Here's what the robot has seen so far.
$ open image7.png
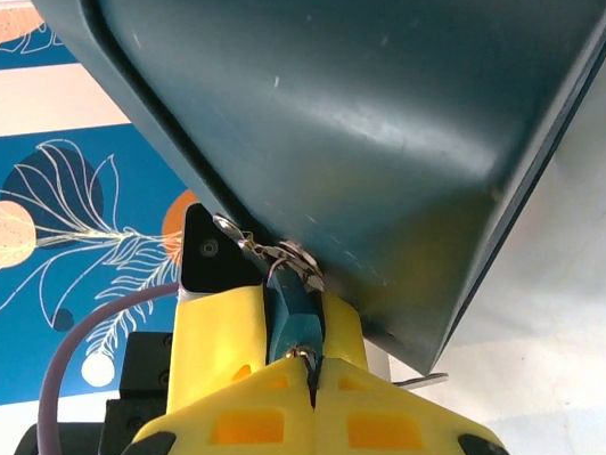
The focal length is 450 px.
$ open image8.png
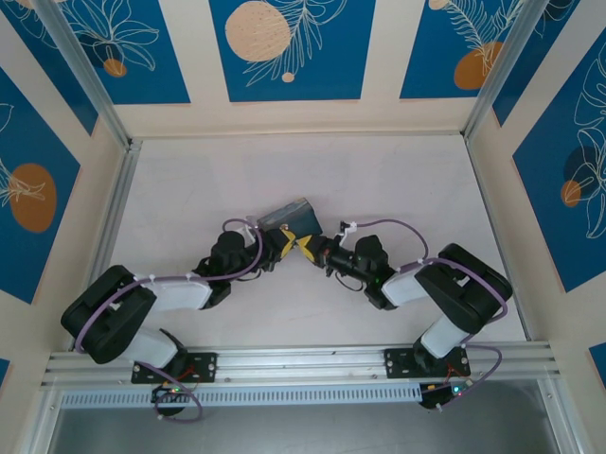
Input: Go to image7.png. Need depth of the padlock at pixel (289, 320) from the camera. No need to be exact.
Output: 100 millimeters
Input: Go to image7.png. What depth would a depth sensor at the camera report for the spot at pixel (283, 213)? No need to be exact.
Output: 98 millimeters
